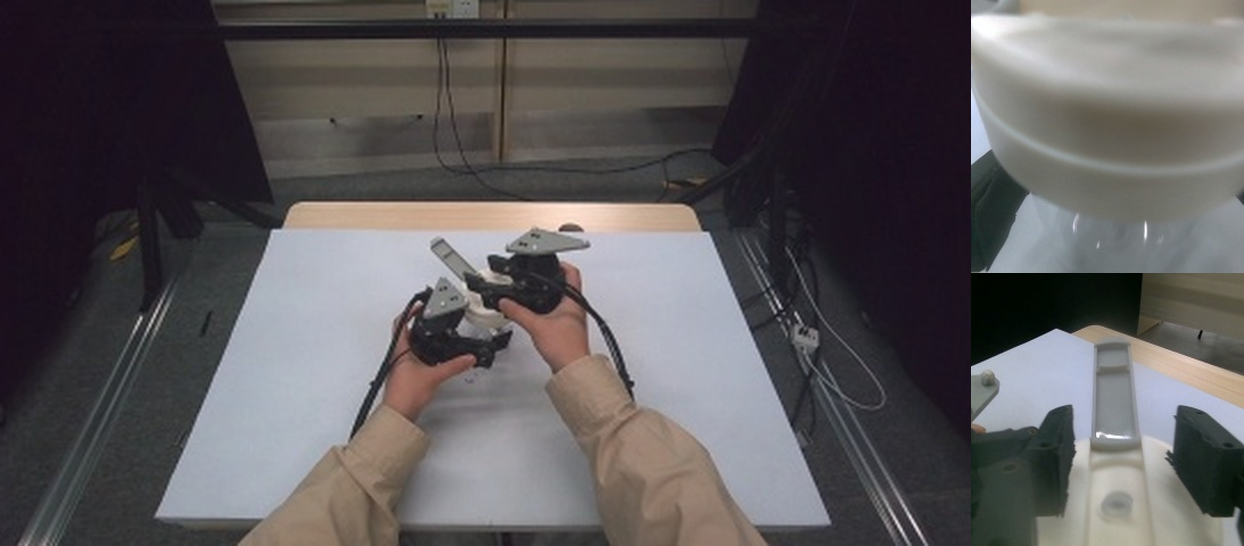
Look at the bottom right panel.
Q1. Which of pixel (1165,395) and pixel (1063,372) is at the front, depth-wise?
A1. pixel (1165,395)

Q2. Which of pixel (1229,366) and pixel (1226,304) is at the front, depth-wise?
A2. pixel (1226,304)

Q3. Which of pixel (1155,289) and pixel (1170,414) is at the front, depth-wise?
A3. pixel (1170,414)

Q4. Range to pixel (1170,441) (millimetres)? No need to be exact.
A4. approx. 266mm

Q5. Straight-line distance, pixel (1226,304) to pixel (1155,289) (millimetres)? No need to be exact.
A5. approx. 406mm

